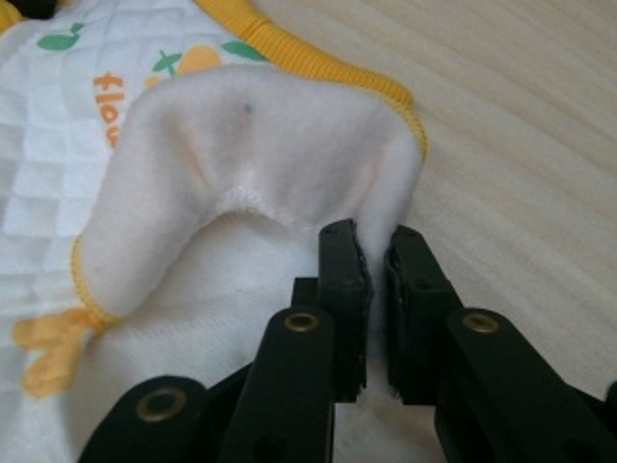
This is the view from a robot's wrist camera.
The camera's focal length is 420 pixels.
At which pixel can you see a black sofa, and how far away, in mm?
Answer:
I'd need a view that shows the black sofa, and this one doesn't.
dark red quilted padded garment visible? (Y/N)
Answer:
N
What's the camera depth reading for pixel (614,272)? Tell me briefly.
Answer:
107 millimeters from the camera.
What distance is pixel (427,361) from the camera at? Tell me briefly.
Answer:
73 millimeters, roughly.
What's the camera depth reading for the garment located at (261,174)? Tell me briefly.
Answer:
About 88 millimeters.
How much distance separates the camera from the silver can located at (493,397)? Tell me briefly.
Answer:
I don't see a silver can.
